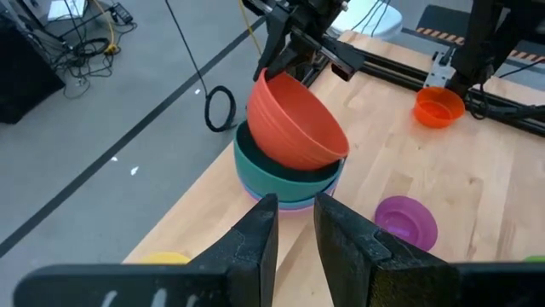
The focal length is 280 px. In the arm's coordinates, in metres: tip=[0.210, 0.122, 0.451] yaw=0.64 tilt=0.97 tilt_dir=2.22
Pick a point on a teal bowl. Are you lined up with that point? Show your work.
Teal bowl: pixel (281, 174)
Spot straight below the gripper: below the picture
Offset right in the picture ≈ -0.006 m
Offset up in the picture ≈ 0.141 m
Picture right, in the arm's axes = (cos(yaw), sin(yaw)) = (cos(0.64), sin(0.64)) = (0.802, 0.597)
Picture up, in the arm's axes = (-sin(yaw), cos(yaw)) = (-0.597, 0.802)
Move = offset right · picture right + offset up · picture up = -0.006 · (0.802, 0.597) + 0.141 · (-0.597, 0.802) = (-0.089, 0.110) m
Goal = tip + move = (0.210, 0.122) + (-0.089, 0.110) = (0.121, 0.232) m
Length of the move = √((-0.089)² + 0.110²) = 0.141 m
Lined up (within 0.02 m)? 0.141 ≥ 0.02, so no
